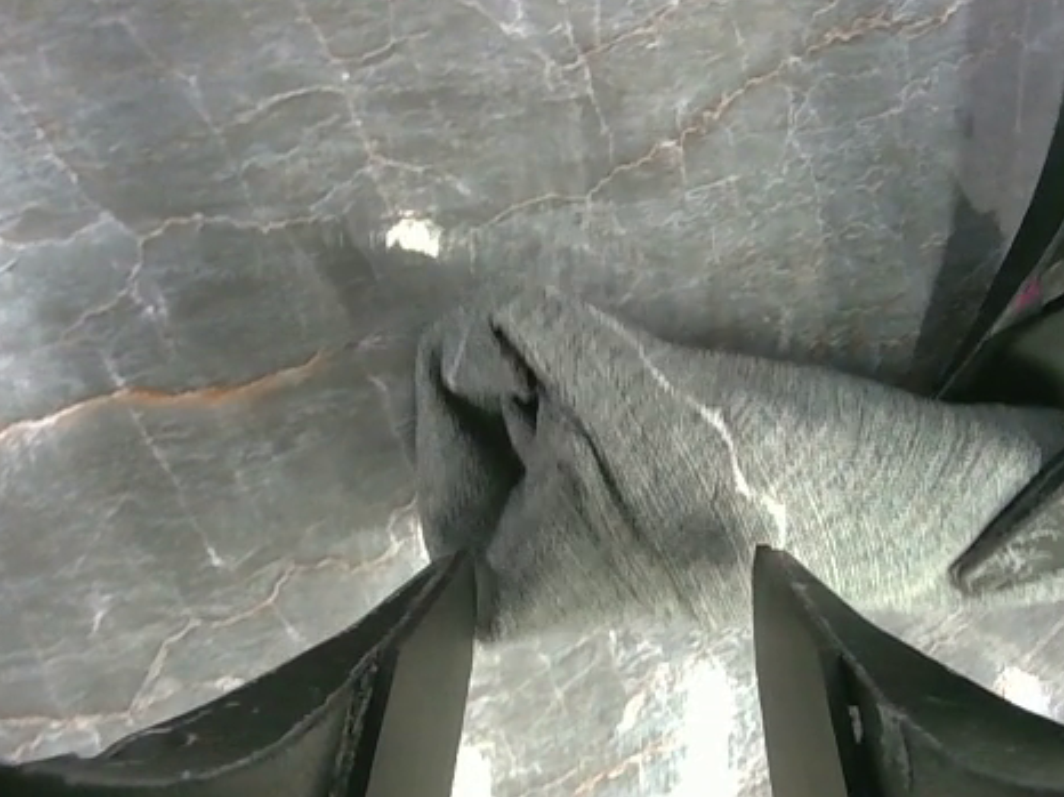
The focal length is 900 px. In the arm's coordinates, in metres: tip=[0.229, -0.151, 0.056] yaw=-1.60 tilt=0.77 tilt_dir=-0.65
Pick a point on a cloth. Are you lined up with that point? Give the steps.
Cloth: at (613, 464)
Spot straight below the gripper: (569, 544)
Error right in the picture ~ 0.010 m
Error up in the picture ~ 0.013 m
Picture right, in the arm's axes = (cos(yaw), sin(yaw)) = (cos(-1.60), sin(-1.60)) = (-0.029, -1.000)
Picture up, in the arm's axes = (-sin(yaw), cos(yaw)) = (1.000, -0.029)
Move = error right * picture right + error up * picture up = 0.010 * (-0.029, -1.000) + 0.013 * (1.000, -0.029) = (0.013, -0.010) m
New position = tip + move = (0.229, -0.151) + (0.013, -0.010) = (0.242, -0.161) m
Distance to move = sqrt(0.013**2 + (-0.010)**2) = 0.016 m
Lined up (within 0.02 m)? 0.016 < 0.02, so yes
